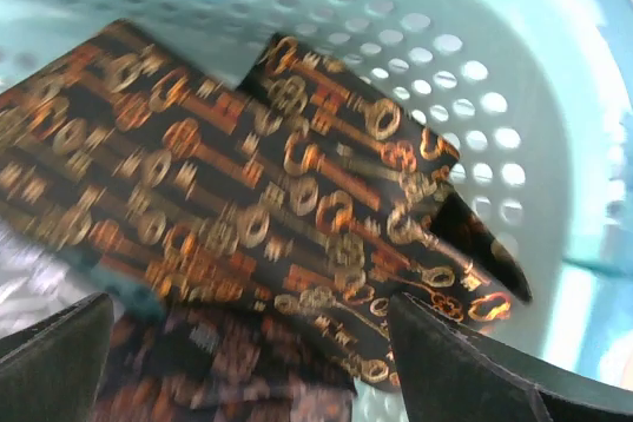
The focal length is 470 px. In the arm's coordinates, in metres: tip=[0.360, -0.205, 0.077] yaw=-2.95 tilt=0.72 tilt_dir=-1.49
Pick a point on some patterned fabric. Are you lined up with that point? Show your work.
Patterned fabric: at (219, 416)
Going straight down, the gripper lands at: (246, 283)
Error right in the image ≈ -0.011 m
Error up in the image ≈ -0.039 m
Image right, in the arm's axes = (cos(yaw), sin(yaw)) = (cos(-2.95), sin(-2.95)) = (-0.982, -0.190)
Image up, in the arm's axes = (-sin(yaw), cos(yaw)) = (0.190, -0.982)
Move = error right · image right + error up · image up = -0.011 · (-0.982, -0.190) + (-0.039) · (0.190, -0.982) = (0.003, 0.040) m
Goal = tip + move = (0.360, -0.205) + (0.003, 0.040) = (0.363, -0.165) m
Length of the move = √(0.003² + 0.040²) = 0.040 m
Lined up (within 0.02 m)? 0.040 ≥ 0.02, so no
